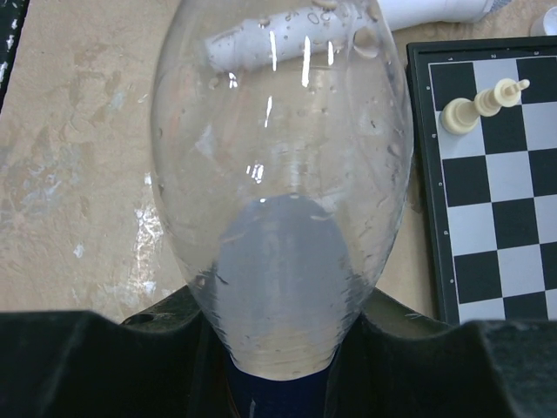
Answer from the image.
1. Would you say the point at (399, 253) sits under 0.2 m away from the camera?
No
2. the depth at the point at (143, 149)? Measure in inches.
9.6 in
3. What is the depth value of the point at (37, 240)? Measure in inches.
9.2 in
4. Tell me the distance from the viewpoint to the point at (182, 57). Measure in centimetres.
24.1 cm
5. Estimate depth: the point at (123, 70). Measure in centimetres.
24.3 cm
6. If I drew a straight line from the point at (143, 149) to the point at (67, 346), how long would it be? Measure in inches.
9.2 in
